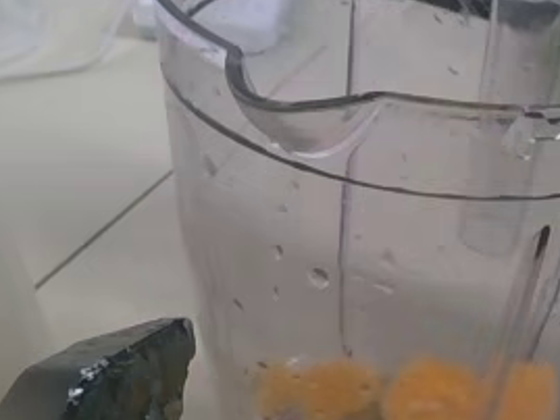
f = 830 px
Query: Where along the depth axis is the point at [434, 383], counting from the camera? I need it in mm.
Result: 185
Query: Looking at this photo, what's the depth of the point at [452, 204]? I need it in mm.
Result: 149
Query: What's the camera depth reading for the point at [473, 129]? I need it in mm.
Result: 139
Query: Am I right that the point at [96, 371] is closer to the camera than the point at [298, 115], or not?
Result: Yes
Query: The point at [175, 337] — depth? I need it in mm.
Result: 98
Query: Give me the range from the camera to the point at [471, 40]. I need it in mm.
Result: 244
